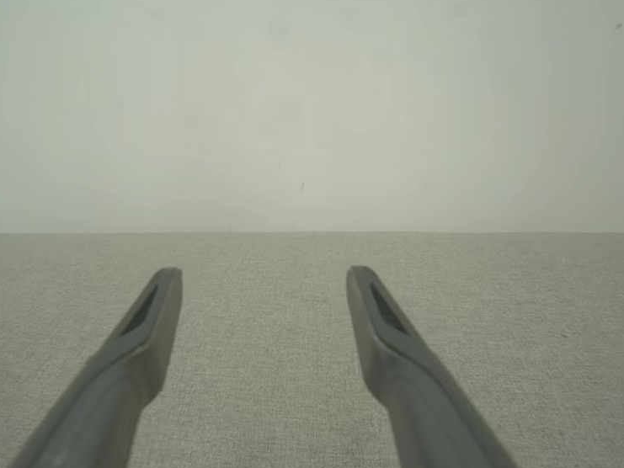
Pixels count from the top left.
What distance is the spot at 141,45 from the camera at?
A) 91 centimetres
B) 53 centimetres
B
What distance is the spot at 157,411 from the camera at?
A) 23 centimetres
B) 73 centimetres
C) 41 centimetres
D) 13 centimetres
A
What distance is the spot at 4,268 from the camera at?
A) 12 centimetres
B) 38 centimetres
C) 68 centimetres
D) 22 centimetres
B
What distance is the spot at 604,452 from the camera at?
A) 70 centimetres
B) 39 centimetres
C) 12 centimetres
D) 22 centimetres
D
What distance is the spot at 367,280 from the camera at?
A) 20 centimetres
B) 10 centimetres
B
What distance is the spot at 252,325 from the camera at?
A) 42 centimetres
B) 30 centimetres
B
